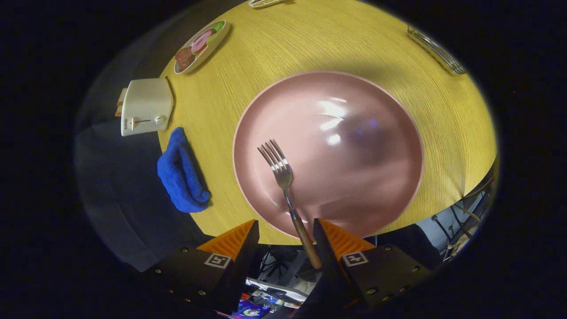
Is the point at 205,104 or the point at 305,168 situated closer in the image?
the point at 305,168

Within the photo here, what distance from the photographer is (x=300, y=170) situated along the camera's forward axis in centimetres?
15.6

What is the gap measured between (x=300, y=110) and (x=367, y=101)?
6.7 centimetres

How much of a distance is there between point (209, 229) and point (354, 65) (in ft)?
1.576

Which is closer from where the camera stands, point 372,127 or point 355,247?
point 355,247

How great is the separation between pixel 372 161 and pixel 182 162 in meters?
0.290

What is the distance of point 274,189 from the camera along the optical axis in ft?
0.579

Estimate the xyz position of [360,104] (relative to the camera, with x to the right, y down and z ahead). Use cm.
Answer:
(6.7, -6.2, 10.8)

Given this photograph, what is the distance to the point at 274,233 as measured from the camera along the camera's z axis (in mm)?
210

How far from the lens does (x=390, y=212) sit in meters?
0.111

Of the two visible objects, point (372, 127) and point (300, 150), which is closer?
point (372, 127)

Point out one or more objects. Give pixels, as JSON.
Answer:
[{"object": "table", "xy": [274, 48]}]

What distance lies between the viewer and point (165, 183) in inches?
9.28

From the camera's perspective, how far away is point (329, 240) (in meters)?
0.094

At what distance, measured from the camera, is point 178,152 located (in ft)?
0.708

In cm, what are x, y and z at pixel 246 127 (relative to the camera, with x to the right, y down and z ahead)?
(-4.3, -4.6, 14.7)

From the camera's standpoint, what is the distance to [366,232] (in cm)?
12.3

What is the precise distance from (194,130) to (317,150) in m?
0.225
